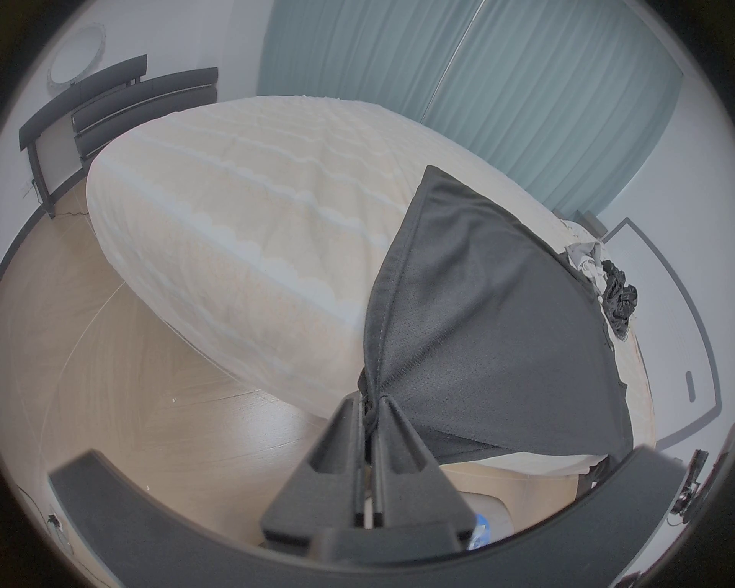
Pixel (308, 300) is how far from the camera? 126 millimeters
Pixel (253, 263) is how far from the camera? 125 millimeters
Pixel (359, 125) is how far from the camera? 397 millimeters
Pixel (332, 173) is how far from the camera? 212 millimeters
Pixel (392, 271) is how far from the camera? 143 millimeters
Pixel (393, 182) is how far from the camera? 246 millimeters
